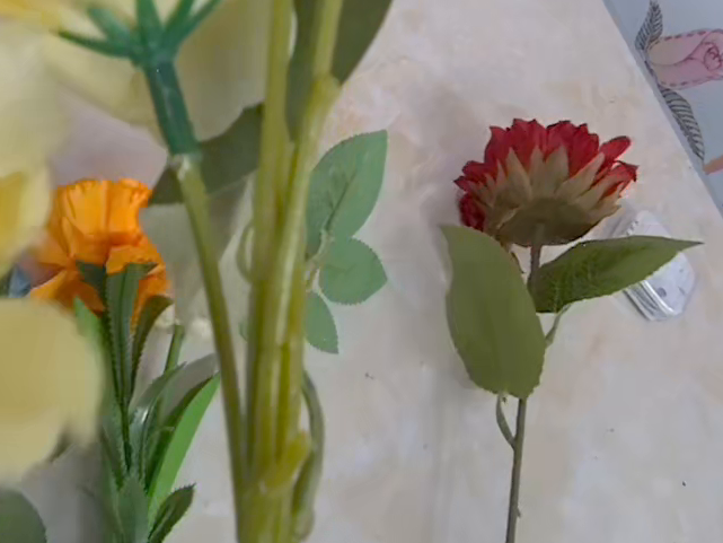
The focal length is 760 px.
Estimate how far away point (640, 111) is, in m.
0.589
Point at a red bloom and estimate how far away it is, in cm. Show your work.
Pixel: (540, 191)
Opposite edges: (457, 182), (631, 182)
Span in pixels = 631 - 457 = 174 px
Real span: about 8.9 cm
Distance from the camera = focal length * real span / span in pixels = 760 * 8.9 / 174 = 38.9 cm
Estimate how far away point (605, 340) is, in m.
0.475
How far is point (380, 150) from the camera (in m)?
0.354
